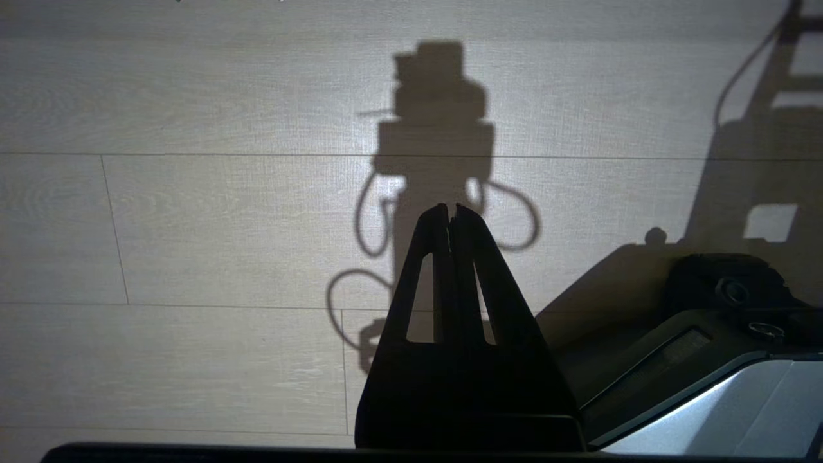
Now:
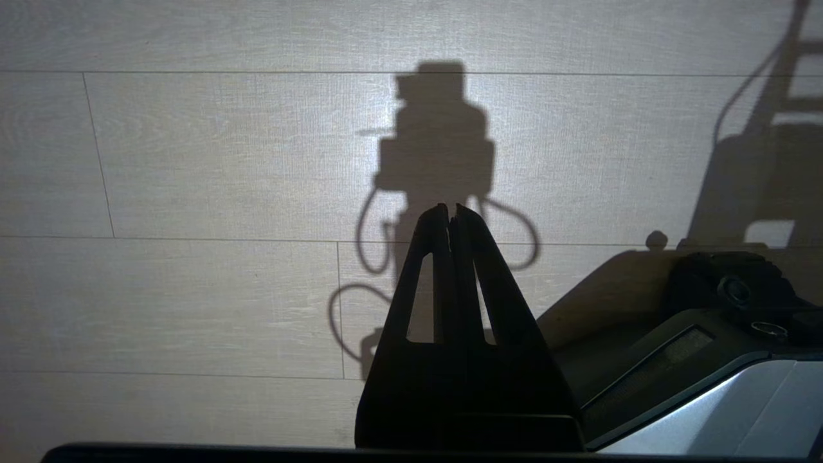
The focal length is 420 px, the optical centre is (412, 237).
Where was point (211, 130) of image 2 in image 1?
[221, 207]
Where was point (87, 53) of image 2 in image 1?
[105, 137]
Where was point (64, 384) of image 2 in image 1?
[78, 440]
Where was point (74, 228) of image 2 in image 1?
[90, 295]
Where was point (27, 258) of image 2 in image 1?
[45, 322]
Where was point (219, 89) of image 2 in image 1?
[229, 169]
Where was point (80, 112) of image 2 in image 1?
[98, 190]
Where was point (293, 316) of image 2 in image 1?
[299, 377]
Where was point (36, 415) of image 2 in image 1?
out of view
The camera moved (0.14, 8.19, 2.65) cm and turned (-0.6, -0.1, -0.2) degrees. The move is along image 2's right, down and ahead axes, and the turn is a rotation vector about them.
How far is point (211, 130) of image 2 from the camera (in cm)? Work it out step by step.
In image 1: (221, 207)
Lens distortion: small
Without the rotation = (221, 207) rotated by (0.6, 0.1, 0.2) degrees = (222, 202)
Shift in y = 202 - 130 = 72 px
Pixels from centre = 202 - 237 = -35 px
Depth = (focal length × move down - pixels from centre × move ahead) / shift = (420 × 8.19 - (-35) × 2.65) / 72 = (3439.8 - (-92.75)) / 72 = 3532.55 / 72 = 49.1 cm
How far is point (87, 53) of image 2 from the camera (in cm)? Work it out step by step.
In image 1: (105, 137)
Lens distortion: small
Without the rotation = (105, 137) rotated by (0.6, 0.1, 0.2) degrees = (106, 131)
Shift in y = 131 - 53 = 78 px
Pixels from centre = 131 - 237 = -106 px
Depth = (focal length × move down - pixels from centre × move ahead) / shift = (420 × 8.19 - (-106) × 2.65) / 78 = (3439.8 - (-280.9)) / 78 = 3720.7 / 78 = 47.7 cm
